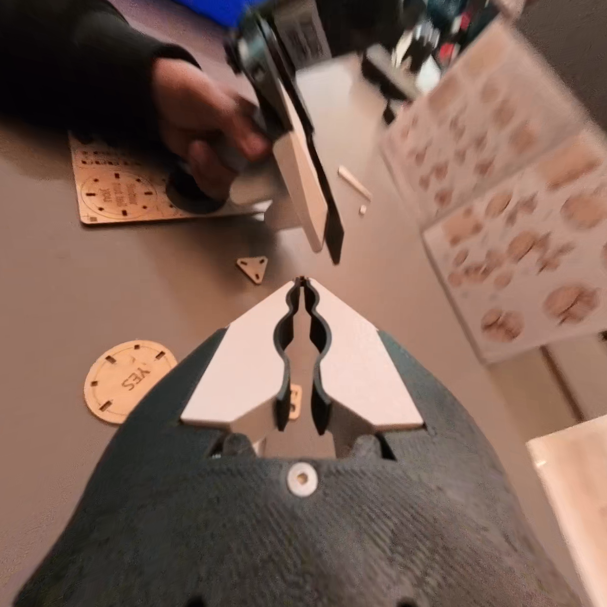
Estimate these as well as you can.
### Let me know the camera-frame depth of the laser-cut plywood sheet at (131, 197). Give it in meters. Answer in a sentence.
The laser-cut plywood sheet at (131, 197) has a depth from the camera of 0.219 meters.

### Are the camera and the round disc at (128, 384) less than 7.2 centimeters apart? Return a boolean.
False

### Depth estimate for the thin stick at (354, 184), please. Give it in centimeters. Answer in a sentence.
The distance from the camera to the thin stick at (354, 184) is 34.0 centimeters.

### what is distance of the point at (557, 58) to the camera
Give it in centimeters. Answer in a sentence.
Along the camera's viewing axis, the point at (557, 58) is 27.9 centimeters out.

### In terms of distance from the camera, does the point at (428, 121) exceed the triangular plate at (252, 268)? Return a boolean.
True

